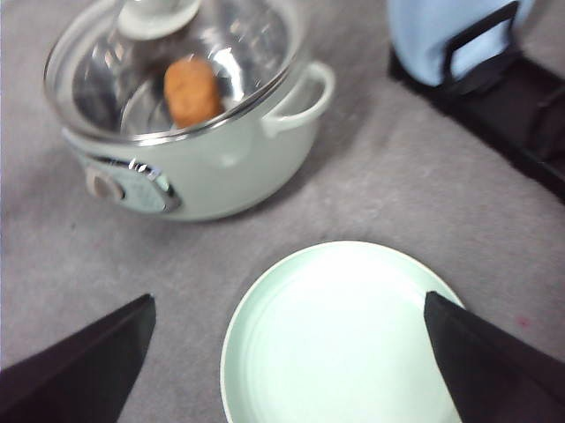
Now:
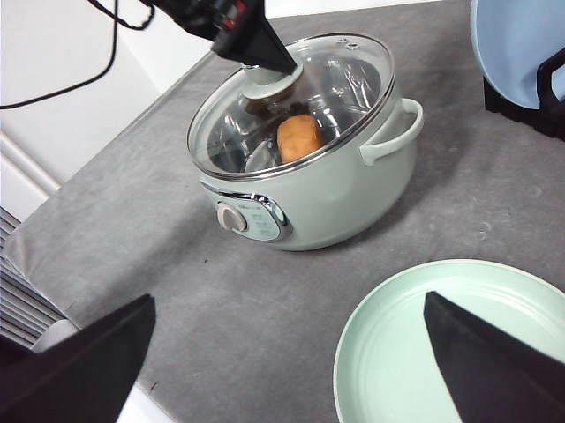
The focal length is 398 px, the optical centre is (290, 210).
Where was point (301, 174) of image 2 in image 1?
[194, 145]
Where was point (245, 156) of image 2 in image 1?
[120, 104]
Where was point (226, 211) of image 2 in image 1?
[97, 179]
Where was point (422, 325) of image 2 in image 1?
[313, 306]
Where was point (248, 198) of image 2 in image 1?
[126, 166]
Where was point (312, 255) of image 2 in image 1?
[203, 225]
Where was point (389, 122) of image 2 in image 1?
[295, 91]
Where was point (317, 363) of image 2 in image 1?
[204, 346]
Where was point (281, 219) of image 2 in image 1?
[166, 191]
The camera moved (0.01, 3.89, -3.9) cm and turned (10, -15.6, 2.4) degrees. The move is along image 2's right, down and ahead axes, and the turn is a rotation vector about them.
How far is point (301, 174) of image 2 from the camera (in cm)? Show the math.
Same point in image 1: (194, 145)
Lens distortion: small
Without the rotation = (194, 145) rotated by (-10, 15.6, -2.4) degrees = (304, 218)
Shift in y = 218 − 174 = 44 px
Pixels from centre = 218 − 210 = 8 px
Depth = (focal length × move down − pixels from centre × move ahead) ÷ shift = (398 × 3.89 − 8 × (-3.9)) ÷ 44 = (1548.22 − (-31.2)) ÷ 44 = 1579.42 ÷ 44 = 35.9 cm
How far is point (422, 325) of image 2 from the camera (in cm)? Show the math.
Same point in image 1: (313, 306)
Lens distortion: small
Without the rotation = (313, 306) rotated by (-10, 15.6, -2.4) degrees = (438, 389)
Shift in y = 389 − 325 = 64 px
Pixels from centre = 389 − 210 = 179 px
Depth = (focal length × move down − pixels from centre × move ahead) ÷ shift = (398 × 3.89 − 179 × (-3.9)) ÷ 64 = (1548.22 − (-698.1)) ÷ 64 = 2246.32 ÷ 64 = 35.1 cm
